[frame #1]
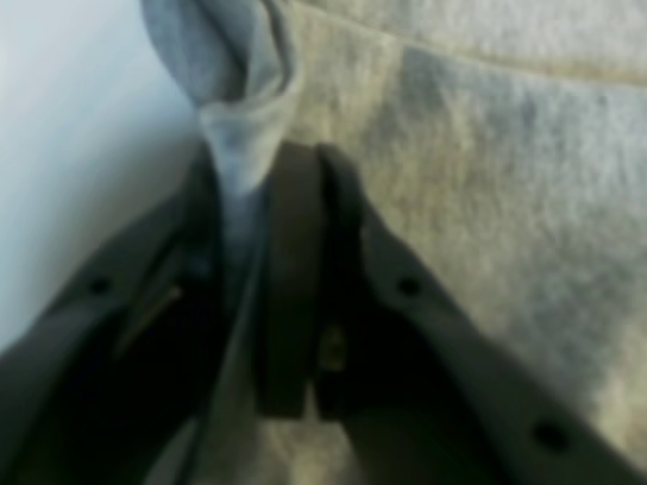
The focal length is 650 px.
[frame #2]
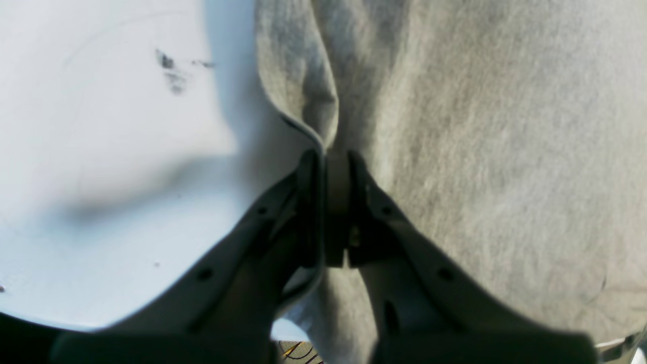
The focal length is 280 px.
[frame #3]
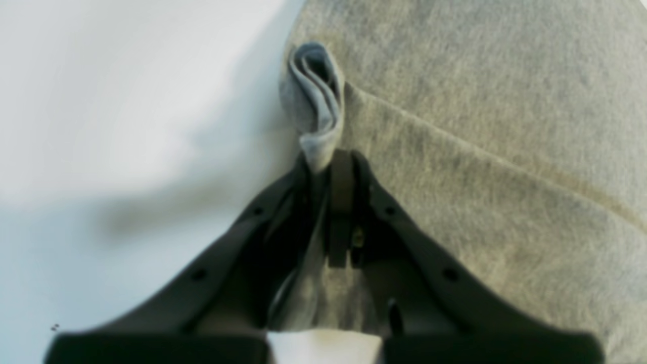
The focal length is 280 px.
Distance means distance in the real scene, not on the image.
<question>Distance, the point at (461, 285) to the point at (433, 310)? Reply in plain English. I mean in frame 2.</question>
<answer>I'd say 10 mm.</answer>
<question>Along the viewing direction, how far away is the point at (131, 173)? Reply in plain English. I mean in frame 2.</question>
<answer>About 112 mm.</answer>
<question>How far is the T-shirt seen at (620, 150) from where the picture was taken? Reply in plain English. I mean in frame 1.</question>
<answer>Looks like 157 mm.</answer>
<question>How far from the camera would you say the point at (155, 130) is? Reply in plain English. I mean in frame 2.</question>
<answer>I'd say 111 mm.</answer>
